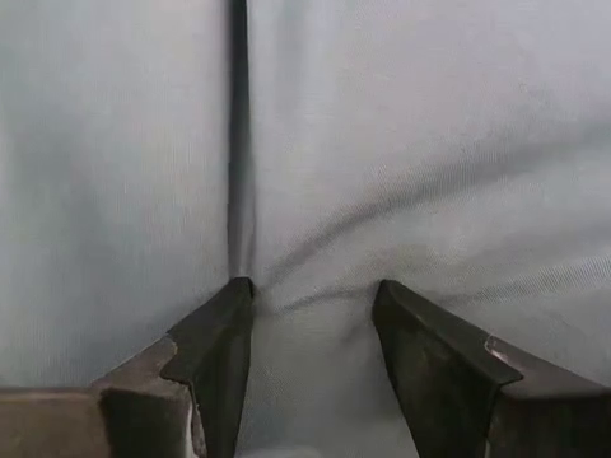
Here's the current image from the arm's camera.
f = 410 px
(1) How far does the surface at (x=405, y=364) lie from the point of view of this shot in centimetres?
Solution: 9 centimeters
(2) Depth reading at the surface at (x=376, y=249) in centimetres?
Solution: 11 centimeters
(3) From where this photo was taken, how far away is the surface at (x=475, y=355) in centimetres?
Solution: 7 centimeters
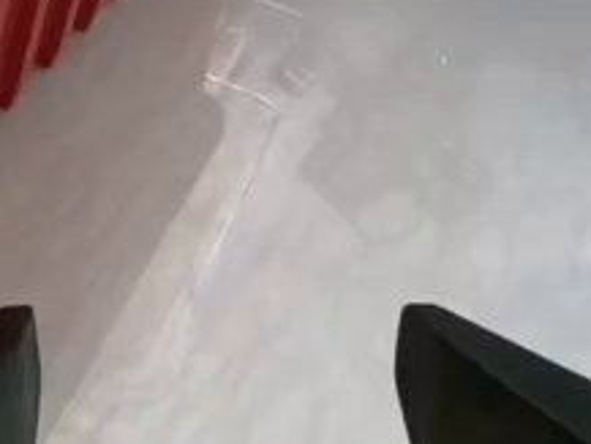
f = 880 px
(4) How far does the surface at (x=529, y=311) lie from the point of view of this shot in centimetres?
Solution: 30 centimeters
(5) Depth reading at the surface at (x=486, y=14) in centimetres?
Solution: 47 centimeters
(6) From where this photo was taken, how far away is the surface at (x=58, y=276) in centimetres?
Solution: 24 centimeters
